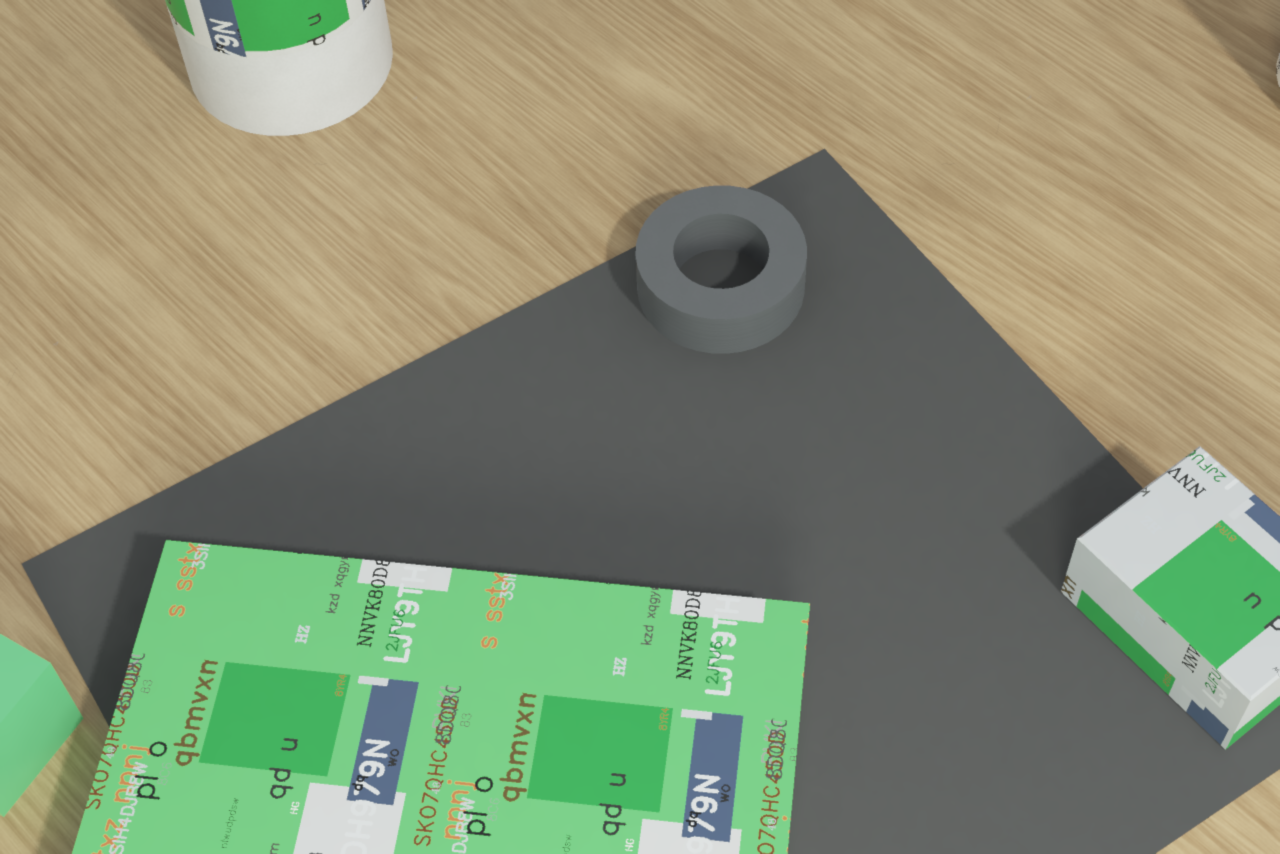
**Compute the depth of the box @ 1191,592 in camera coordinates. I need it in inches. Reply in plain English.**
I'd estimate 22.3 inches.

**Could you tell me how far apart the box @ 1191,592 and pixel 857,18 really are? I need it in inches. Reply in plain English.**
approx 11.0 inches

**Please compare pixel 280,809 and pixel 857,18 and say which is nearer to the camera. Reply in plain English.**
Pixel 280,809, it seems.

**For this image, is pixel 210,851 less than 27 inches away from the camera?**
Yes.

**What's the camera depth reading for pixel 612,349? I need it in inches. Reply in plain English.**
26.1 inches or so.

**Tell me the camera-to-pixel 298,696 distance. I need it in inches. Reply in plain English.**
It's 22.1 inches away.

